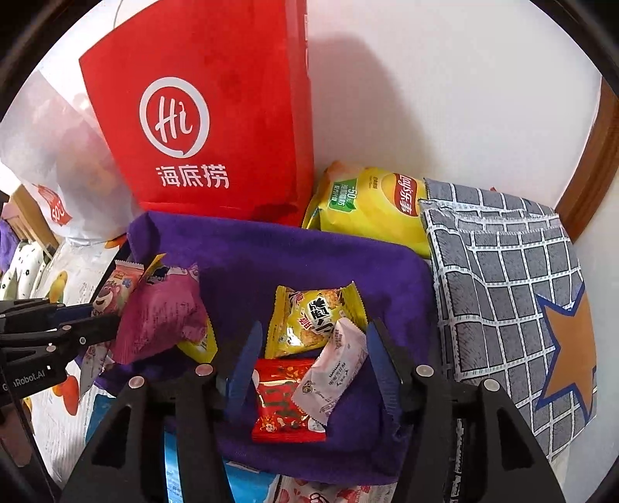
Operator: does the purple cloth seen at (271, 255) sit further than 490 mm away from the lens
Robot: nope
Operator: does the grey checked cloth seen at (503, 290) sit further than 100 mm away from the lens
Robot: yep
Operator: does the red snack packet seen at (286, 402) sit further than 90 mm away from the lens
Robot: yep
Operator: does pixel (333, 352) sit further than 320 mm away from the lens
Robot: nope
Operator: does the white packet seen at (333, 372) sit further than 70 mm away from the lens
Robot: yep
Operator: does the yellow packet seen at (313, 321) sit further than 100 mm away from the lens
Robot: yep
